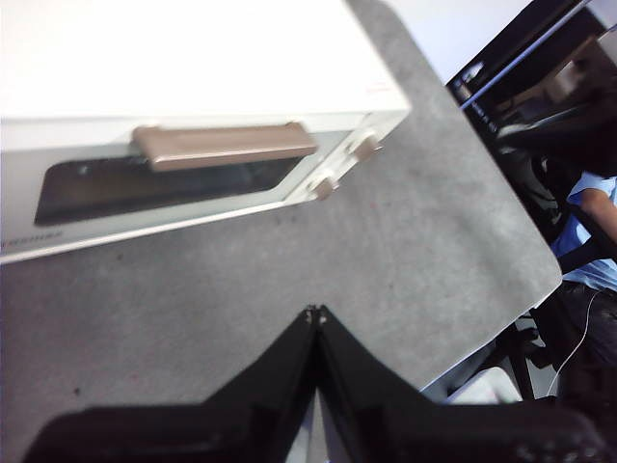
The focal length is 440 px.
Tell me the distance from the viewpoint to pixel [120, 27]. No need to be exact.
27 cm
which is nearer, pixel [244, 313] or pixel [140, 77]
Pixel [140, 77]
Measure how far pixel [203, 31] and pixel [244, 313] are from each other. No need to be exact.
27 cm
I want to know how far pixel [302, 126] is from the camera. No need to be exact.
34 cm
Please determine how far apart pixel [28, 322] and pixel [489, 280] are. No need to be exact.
65 cm
